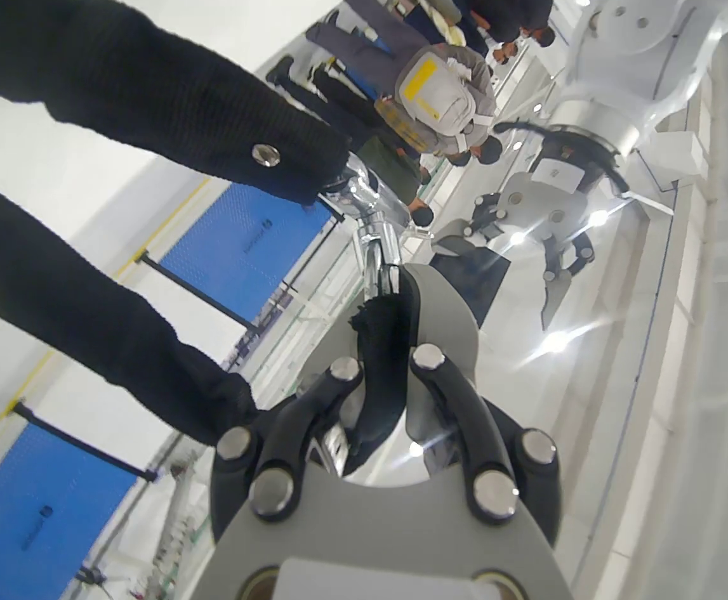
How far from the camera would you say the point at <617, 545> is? 1.896 m
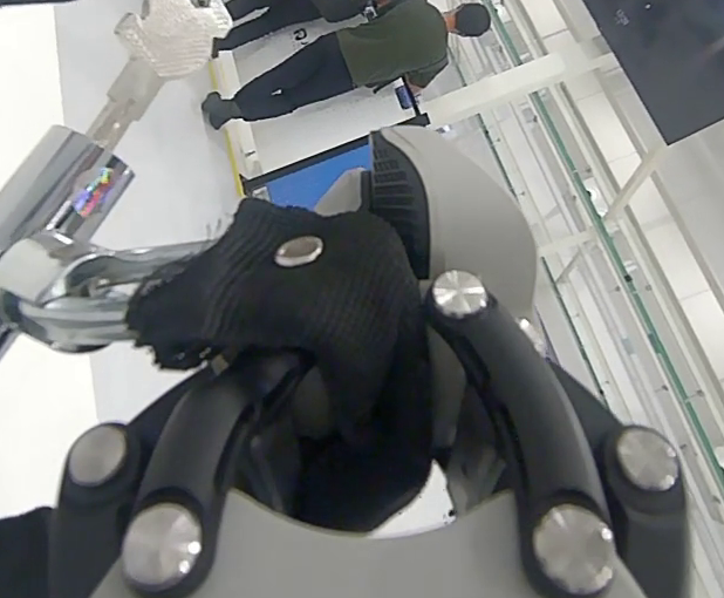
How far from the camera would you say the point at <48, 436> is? 0.521 m
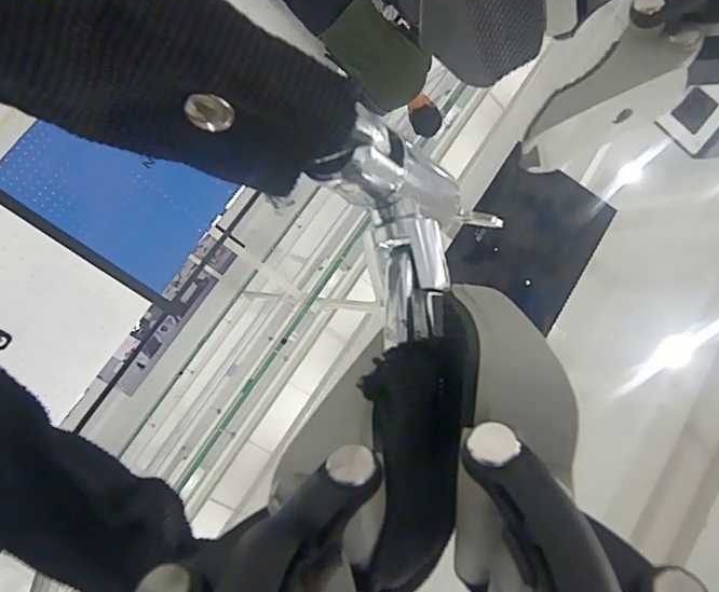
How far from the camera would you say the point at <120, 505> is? 0.106 m
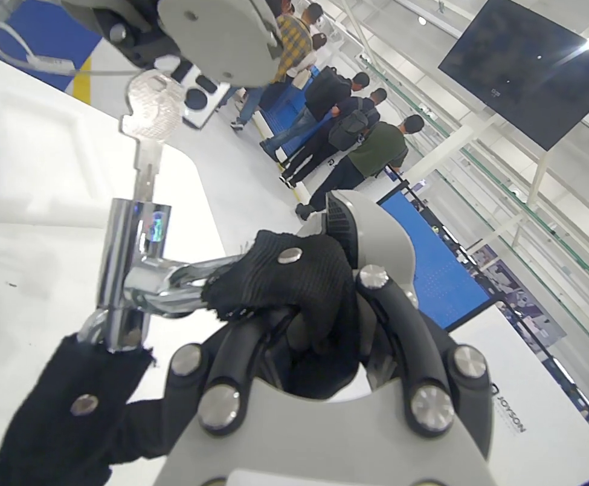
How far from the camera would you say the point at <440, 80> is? 3.967 m
